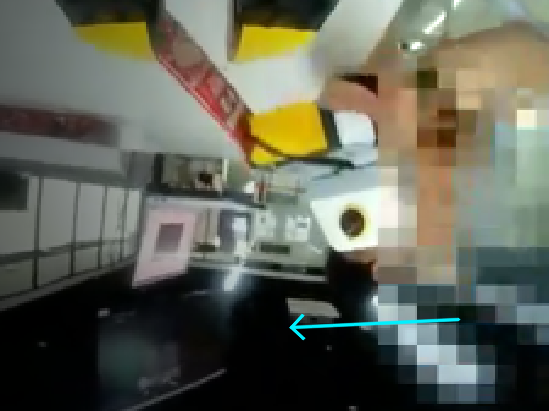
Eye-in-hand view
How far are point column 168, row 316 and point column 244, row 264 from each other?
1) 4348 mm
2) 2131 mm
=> 1) 4348 mm
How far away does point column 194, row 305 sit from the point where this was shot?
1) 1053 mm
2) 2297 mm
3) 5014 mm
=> 1) 1053 mm
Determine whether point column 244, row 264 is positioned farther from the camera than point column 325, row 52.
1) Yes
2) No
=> 1) Yes
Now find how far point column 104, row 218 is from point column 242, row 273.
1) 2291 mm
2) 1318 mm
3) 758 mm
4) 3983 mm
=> 1) 2291 mm
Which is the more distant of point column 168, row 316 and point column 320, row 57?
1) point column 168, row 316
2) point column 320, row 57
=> 1) point column 168, row 316
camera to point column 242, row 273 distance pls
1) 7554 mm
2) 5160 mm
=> 2) 5160 mm
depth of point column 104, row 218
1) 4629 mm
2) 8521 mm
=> 1) 4629 mm
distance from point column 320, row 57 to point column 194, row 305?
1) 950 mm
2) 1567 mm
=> 1) 950 mm
